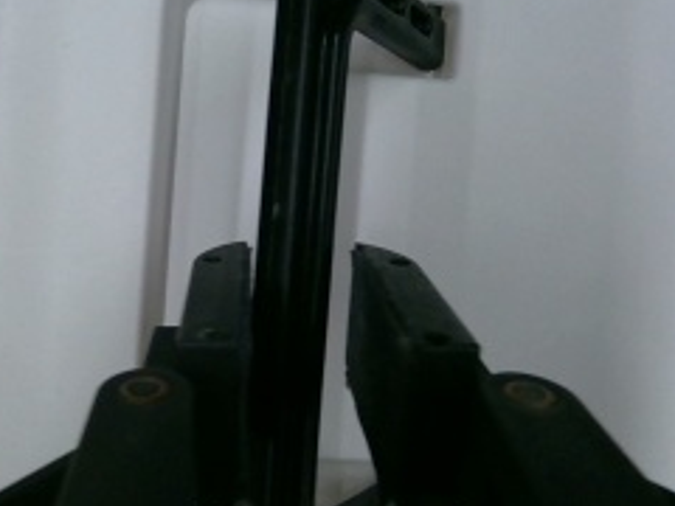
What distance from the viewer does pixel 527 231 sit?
155 mm

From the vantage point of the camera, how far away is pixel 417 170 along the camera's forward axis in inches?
5.78

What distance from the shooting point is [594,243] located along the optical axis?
0.158 meters

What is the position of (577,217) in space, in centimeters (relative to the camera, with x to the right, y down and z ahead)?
(5.7, -0.9, 15.7)

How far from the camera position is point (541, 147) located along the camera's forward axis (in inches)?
6.09

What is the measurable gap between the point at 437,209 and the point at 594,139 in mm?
43

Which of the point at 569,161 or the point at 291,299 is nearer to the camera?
the point at 291,299

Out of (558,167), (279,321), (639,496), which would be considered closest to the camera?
(639,496)

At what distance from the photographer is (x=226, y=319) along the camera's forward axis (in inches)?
3.03

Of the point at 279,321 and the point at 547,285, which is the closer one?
the point at 279,321

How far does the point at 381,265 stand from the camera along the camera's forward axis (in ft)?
0.316

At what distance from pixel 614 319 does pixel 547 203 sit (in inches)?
1.29

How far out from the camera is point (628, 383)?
0.161 meters

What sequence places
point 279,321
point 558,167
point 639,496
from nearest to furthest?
point 639,496
point 279,321
point 558,167

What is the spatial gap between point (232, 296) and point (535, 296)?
9.4 cm

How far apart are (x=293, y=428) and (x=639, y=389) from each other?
0.108 metres

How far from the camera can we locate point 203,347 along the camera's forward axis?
0.070 metres

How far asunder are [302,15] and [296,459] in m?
0.064

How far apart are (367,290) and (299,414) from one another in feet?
0.068

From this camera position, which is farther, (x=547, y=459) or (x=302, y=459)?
(x=302, y=459)

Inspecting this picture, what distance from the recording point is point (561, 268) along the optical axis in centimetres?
15.7

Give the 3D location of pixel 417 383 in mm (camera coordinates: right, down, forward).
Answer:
(9, 15, 75)

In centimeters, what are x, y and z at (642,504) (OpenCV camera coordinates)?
(2.6, 2.2, 5.7)
